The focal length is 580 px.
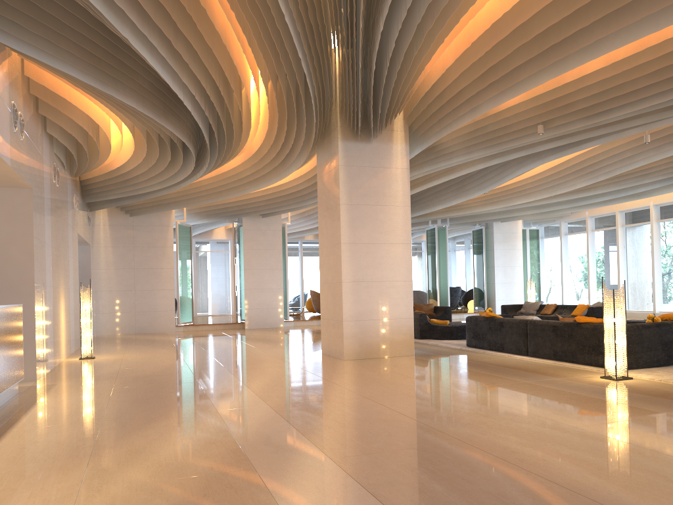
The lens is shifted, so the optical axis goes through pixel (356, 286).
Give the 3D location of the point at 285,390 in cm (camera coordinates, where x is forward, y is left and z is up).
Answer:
(656, 80, -118)

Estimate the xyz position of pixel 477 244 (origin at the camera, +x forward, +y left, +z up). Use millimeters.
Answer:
(22254, -4612, 1573)

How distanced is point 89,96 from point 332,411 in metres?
6.24

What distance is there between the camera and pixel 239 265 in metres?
19.1

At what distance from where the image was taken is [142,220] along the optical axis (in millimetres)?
17594

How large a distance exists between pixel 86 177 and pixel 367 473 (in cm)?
1265

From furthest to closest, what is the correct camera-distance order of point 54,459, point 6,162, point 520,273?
point 520,273, point 6,162, point 54,459

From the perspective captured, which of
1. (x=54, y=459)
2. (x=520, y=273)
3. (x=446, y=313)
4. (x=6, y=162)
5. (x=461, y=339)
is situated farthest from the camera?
(x=520, y=273)

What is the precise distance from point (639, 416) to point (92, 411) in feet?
16.3

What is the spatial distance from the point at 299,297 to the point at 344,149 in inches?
702

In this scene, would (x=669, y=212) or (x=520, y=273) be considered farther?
(x=520, y=273)

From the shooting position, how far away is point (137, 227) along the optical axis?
17546mm

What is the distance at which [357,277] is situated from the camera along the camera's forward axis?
371 inches

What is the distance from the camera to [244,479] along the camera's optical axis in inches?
137

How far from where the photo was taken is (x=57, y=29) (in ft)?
18.9

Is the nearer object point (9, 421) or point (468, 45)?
point (9, 421)

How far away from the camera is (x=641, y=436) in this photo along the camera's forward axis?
4.21m

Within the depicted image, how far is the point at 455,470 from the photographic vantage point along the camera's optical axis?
353cm

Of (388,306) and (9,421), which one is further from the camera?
(388,306)

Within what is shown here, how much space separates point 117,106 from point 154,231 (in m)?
10.1

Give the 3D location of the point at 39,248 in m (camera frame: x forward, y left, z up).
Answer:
(8.30, 4.51, 0.53)

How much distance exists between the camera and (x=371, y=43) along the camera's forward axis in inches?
247

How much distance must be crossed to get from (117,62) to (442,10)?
374 cm
